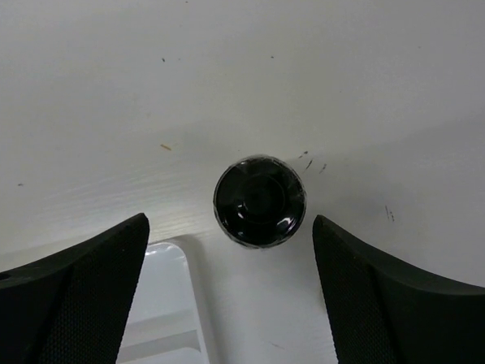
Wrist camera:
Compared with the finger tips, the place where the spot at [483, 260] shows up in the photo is lower.
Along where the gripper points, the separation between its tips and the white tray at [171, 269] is 0.046 m.
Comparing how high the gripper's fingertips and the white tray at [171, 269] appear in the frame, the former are higher.
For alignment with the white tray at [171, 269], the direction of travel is left.
